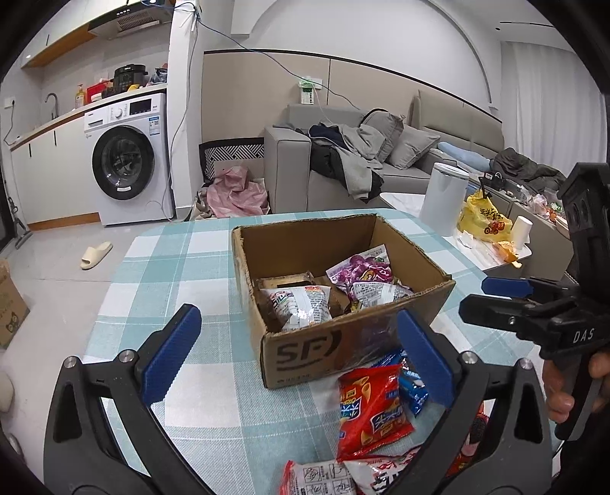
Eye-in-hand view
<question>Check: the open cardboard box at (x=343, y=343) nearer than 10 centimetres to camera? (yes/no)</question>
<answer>no</answer>
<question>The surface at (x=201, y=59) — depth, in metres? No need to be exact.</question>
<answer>1.26 metres</answer>
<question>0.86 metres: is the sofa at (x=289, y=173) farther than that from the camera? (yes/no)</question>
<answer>yes</answer>
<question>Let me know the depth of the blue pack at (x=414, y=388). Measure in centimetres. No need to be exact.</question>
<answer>17 centimetres</answer>
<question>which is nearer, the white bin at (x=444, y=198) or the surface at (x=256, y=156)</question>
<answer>the white bin at (x=444, y=198)</answer>
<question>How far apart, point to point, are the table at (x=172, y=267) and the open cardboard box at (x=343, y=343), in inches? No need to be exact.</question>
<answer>12 inches</answer>
